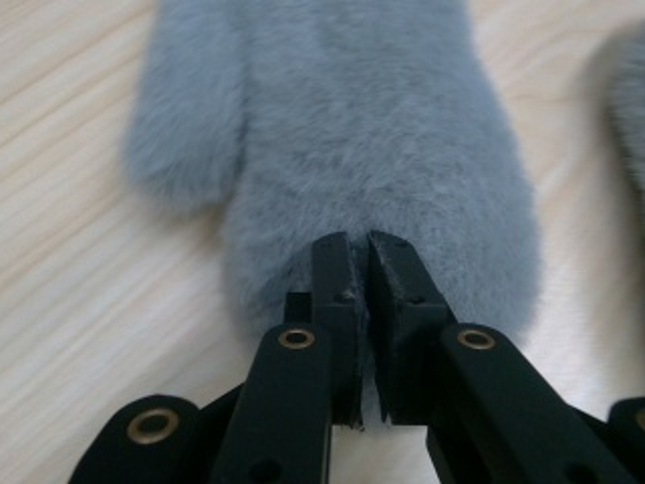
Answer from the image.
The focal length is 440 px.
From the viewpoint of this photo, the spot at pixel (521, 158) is 132 millimeters away.
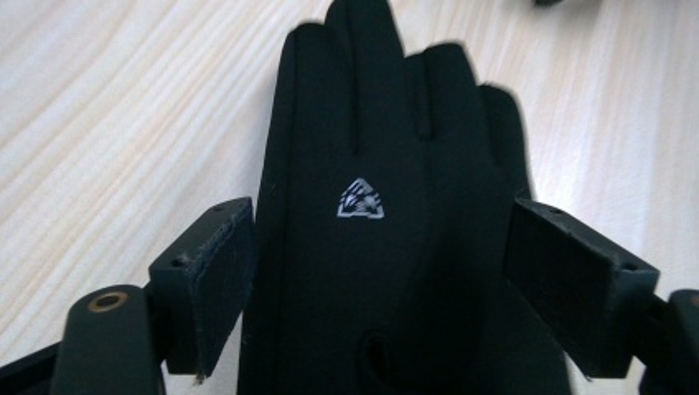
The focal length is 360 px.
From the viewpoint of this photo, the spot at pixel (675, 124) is 175 millimeters away.
